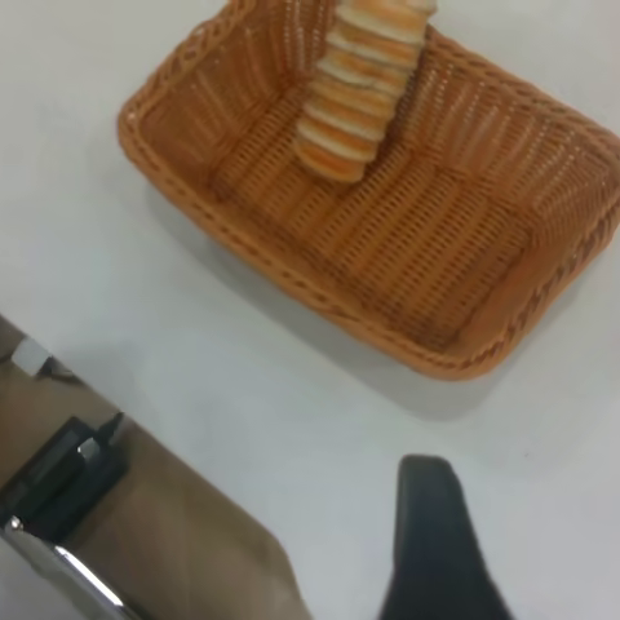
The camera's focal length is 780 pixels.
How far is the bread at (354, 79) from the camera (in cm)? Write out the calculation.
Real size ~ 5.9 cm
Edges: (317, 67), (401, 96)
Apparent size = sqrt((401 - 317)**2 + (96 - 67)**2) = 89 px
Distance = focal length * real size / apparent size = 780 * 5.9 / 89 = 51.7 cm
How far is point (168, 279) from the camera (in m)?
0.566
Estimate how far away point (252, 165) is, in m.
0.581
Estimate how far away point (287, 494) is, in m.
0.508
